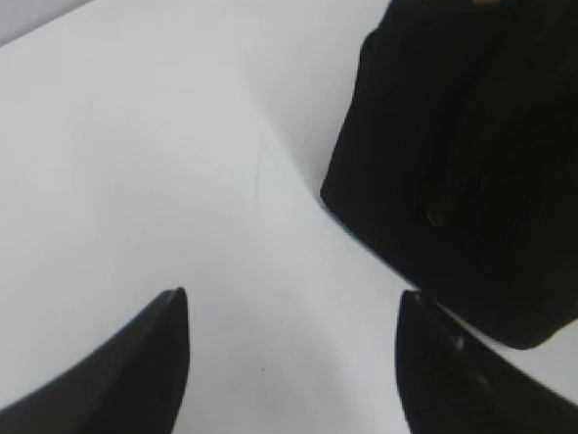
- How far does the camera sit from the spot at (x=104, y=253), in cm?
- 34.9 cm
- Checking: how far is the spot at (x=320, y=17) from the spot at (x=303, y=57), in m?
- 0.041 m
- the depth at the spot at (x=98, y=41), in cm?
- 41.7 cm
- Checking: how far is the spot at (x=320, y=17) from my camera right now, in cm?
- 38.9 cm
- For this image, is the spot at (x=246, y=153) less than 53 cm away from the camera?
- yes
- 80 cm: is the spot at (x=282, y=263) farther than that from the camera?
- no
